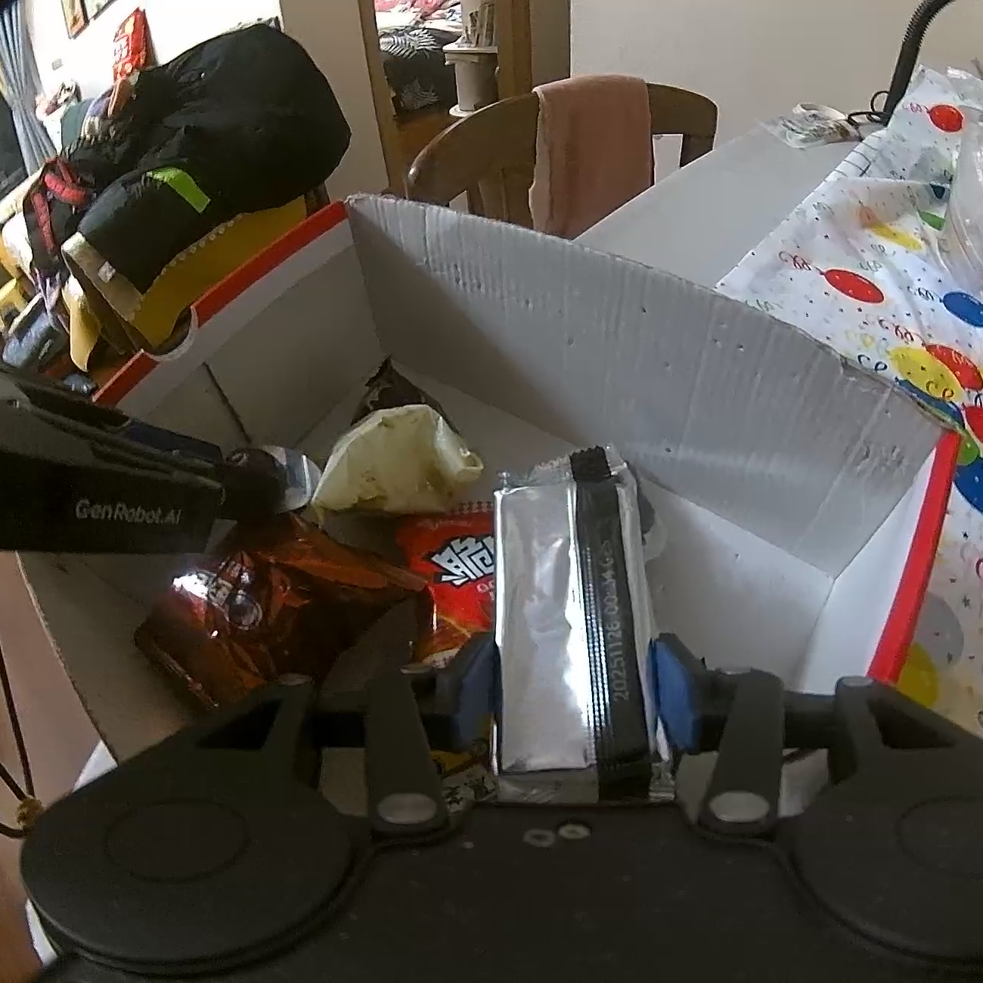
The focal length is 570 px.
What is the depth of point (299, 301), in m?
0.232
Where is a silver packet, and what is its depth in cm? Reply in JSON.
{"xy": [577, 728], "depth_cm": 12.4}
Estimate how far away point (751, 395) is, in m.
0.194
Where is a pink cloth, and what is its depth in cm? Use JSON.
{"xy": [593, 121], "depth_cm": 55.8}
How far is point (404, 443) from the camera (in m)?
0.219
